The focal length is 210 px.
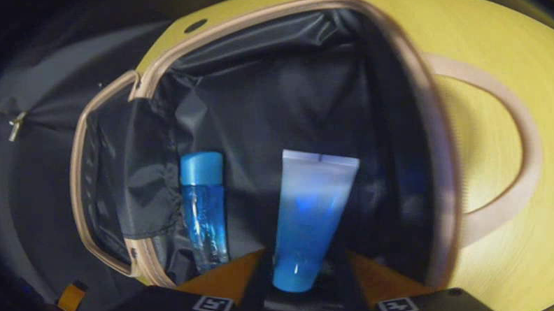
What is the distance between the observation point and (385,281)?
8.2 centimetres

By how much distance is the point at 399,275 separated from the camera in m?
0.086

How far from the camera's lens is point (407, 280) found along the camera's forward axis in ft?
0.256

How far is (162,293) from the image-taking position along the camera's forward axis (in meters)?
0.066

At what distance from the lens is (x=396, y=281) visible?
0.079 m

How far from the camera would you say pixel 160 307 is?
5.3 centimetres

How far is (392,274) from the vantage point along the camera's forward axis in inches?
3.51

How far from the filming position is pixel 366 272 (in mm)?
98

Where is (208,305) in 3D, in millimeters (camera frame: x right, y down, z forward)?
(-32, 69, 62)

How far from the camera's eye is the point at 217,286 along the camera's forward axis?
3.41 inches
